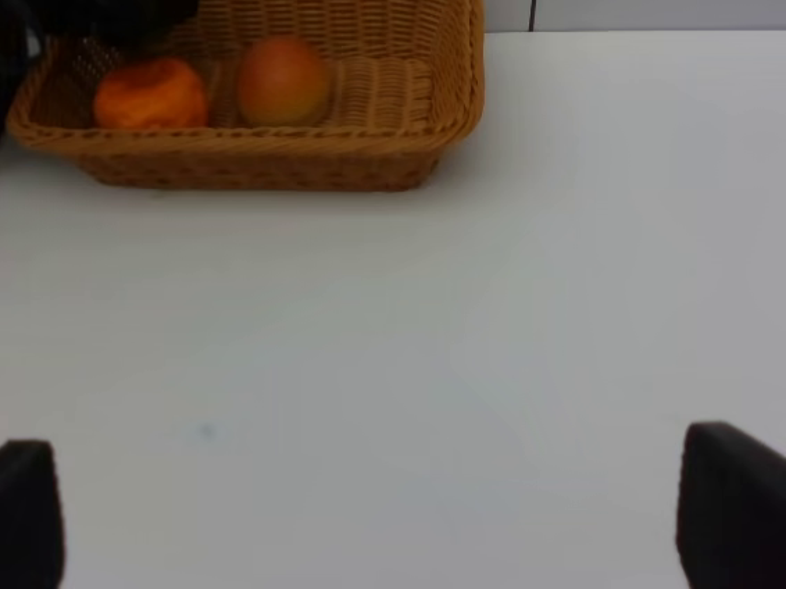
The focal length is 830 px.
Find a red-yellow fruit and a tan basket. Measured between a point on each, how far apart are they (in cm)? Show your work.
Red-yellow fruit: at (283, 81), depth ≈ 55.4 cm
Tan basket: at (399, 32), depth ≈ 62.8 cm
Gap in the image plane ≈ 9.7 cm
Depth gap = 62.8 − 55.4 = 7.4 cm
Straight-line distance = √(gap in the image plane² + depth gap²) = √(9.7² + 7.4²) = 12.2 cm
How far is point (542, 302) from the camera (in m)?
0.48
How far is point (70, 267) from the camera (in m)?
0.53
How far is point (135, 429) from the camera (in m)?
0.44
